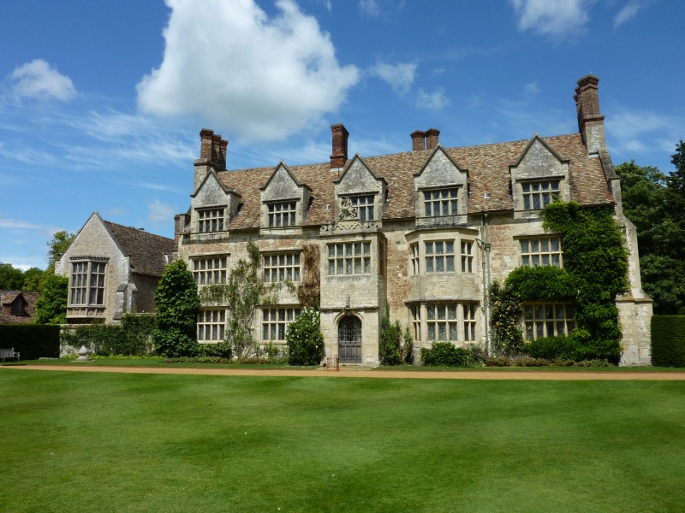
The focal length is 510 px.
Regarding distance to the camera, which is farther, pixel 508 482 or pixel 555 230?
pixel 555 230

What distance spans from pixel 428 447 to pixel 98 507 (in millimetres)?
5258

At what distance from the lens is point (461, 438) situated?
9695 millimetres

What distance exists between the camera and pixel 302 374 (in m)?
21.3

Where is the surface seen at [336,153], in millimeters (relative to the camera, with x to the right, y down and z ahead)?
(-411, -6611, 32844)

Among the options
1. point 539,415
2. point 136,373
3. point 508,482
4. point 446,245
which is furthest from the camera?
point 446,245

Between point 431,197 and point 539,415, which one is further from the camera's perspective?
point 431,197

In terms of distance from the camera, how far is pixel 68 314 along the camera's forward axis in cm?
3588

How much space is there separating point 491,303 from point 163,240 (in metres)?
28.9

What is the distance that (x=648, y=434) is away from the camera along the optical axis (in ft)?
31.6

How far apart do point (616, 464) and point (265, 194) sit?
1009 inches

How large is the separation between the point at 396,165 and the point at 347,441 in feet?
78.4

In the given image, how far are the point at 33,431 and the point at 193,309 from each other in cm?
1994

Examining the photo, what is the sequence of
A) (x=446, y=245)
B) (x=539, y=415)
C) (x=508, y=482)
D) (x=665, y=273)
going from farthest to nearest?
(x=665, y=273), (x=446, y=245), (x=539, y=415), (x=508, y=482)

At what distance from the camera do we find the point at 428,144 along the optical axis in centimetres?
3269

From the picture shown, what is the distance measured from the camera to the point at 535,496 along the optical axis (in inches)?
265

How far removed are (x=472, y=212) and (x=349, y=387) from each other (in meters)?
13.7

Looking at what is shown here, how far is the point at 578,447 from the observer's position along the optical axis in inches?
350

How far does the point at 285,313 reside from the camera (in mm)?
29531

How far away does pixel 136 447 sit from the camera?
9289 millimetres

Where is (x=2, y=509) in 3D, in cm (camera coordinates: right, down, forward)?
(-427, 318, 644)

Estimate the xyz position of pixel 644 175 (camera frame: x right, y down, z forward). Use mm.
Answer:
(22908, -6141, 38906)
